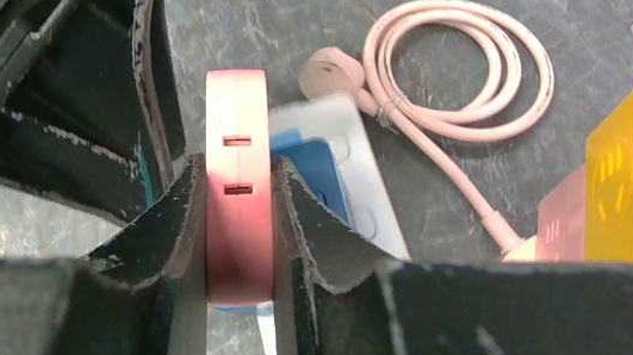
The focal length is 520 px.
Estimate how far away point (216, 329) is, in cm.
28.0
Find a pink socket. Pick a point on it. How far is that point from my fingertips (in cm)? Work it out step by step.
Where the fingertips would meet: pixel (242, 165), depth ≈ 15.0 cm
Pink socket: pixel (237, 159), depth ≈ 13.0 cm
Ahead = object depth - fingertip depth = 13.0 - 15.0 = -2.0 cm
Right of the fingertips ≈ -0.1 cm
Down from the fingertips ≈ -0.4 cm
Distance = sqrt(ahead^2 + right^2 + down^2) = sqrt((-2.0)^2 + (-0.1)^2 + (-0.4)^2) = 2.0 cm
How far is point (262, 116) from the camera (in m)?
0.136
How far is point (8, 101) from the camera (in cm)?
15.4
